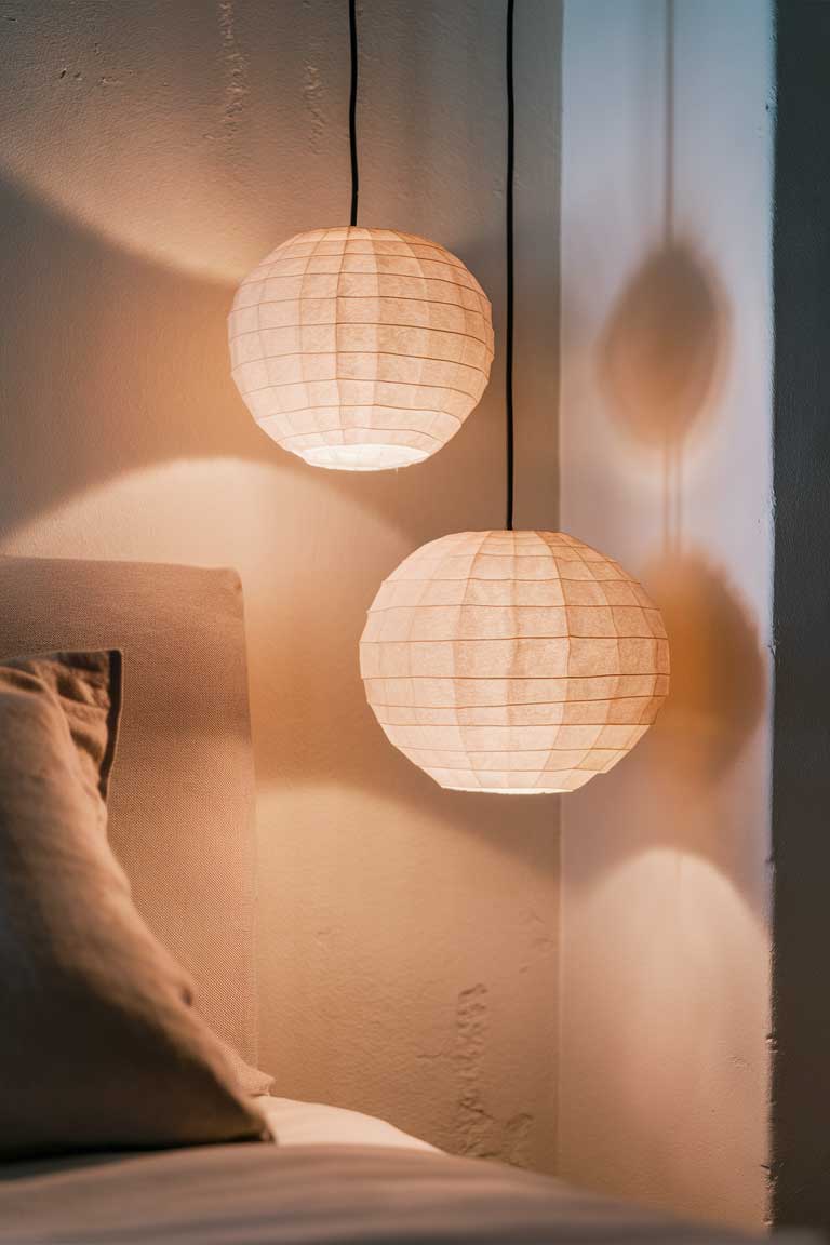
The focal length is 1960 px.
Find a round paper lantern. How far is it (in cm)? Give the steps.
Location: (512, 661)
Edge pixels: (361, 646), (667, 677)
Apparent size = sqrt((667 - 361)^2 + (677 - 646)^2) = 308 px
Physical size ≈ 25.0 cm
Distance = focal length * physical size / apparent size = 1960 * 25.0 / 308 = 159.1 cm
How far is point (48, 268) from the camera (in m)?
1.751
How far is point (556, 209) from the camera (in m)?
1.939
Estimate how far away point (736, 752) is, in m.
1.660
